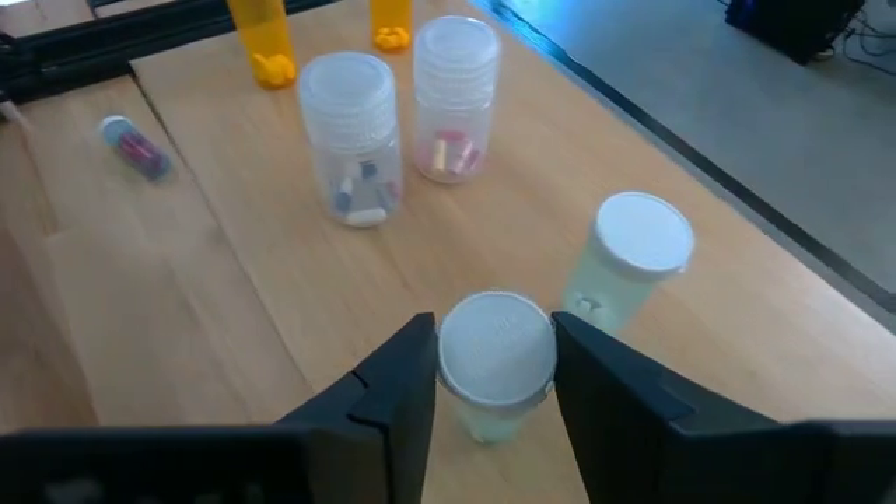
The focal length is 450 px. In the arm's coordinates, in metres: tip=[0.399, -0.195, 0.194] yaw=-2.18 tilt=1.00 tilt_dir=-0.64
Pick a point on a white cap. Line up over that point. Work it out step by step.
White cap: pixel (497, 336)
Spot straight below the gripper: (501, 329)
Offset right in the picture ≈ -0.002 m
Offset up in the picture ≈ -0.006 m
Picture right, in the arm's axes = (cos(yaw), sin(yaw)) = (cos(-2.18), sin(-2.18)) = (-0.572, -0.820)
Picture up, in the arm's axes = (-sin(yaw), cos(yaw)) = (0.820, -0.572)
Move = offset right × picture right + offset up × picture up = -0.002 × (-0.572, -0.820) + (-0.006) × (0.820, -0.572) = (-0.004, 0.005) m
Goal = tip + move = (0.399, -0.195) + (-0.004, 0.005) = (0.395, -0.190) m
Length of the move = √((-0.004)² + 0.005²) = 0.006 m
Lined up to begin with (within 0.02 m)? 0.006 < 0.02, so yes
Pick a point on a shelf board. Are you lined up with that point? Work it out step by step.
Shelf board: pixel (226, 296)
Spot straight below the gripper: (501, 329)
Offset right in the picture ≈ -0.167 m
Offset up in the picture ≈ 0.119 m
Picture right, in the arm's axes = (cos(yaw), sin(yaw)) = (cos(-2.18), sin(-2.18)) = (-0.572, -0.820)
Picture up, in the arm's axes = (-sin(yaw), cos(yaw)) = (0.820, -0.572)
Move = offset right × picture right + offset up × picture up = -0.167 × (-0.572, -0.820) + 0.119 × (0.820, -0.572) = (0.193, 0.069) m
Goal = tip + move = (0.399, -0.195) + (0.193, 0.069) = (0.592, -0.126) m
Length of the move = √(0.193² + 0.069²) = 0.205 m
Lined up (within 0.02 m)? 0.205 ≥ 0.02, so no
